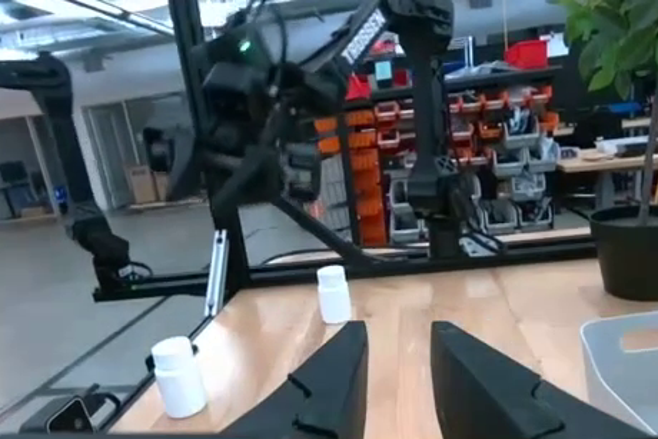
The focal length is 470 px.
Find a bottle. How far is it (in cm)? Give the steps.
Location: (179, 379)
Edges: (168, 339), (188, 417)
Apparent span = √((188 - 168)² + (417 - 339)²) = 81 px
Real span ≈ 7.8 cm
Distance from the camera = focal length · real span / apparent span = 470 · 7.8 / 81 = 45.3 cm
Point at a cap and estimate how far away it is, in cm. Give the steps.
Location: (172, 351)
Edges: (153, 358), (192, 349)
Apparent span = √((192 - 153)² + (358 - 349)²) = 40 px
Real span ≈ 3.5 cm
Distance from the camera = focal length · real span / apparent span = 470 · 3.5 / 40 = 41.1 cm
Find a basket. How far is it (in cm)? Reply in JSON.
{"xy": [642, 381], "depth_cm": 36.9}
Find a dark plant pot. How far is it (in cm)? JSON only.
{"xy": [642, 252], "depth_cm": 53.0}
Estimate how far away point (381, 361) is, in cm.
50.4
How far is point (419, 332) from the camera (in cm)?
55.6
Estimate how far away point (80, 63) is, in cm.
473.8
